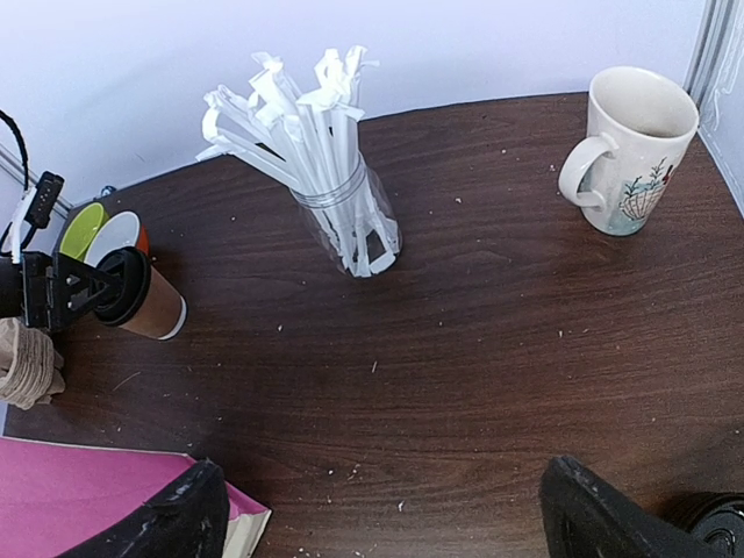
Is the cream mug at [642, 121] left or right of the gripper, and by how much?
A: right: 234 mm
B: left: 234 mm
A
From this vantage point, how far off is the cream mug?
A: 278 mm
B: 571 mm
A
